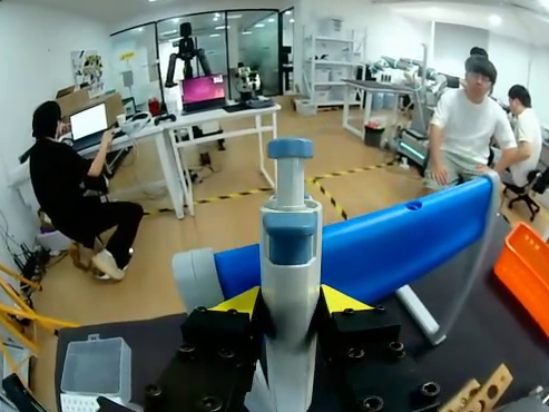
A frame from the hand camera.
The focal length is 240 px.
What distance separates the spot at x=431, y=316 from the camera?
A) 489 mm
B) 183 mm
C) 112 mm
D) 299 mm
D)
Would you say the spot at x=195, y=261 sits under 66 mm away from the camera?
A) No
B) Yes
A)
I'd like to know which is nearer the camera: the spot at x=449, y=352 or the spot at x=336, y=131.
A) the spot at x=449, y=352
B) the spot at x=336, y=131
A)
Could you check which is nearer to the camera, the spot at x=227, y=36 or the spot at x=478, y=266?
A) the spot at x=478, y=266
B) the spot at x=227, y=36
A)
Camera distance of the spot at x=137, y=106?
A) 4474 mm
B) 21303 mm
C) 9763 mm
A)
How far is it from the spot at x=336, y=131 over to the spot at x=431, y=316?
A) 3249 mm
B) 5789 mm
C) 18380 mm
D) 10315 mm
A)
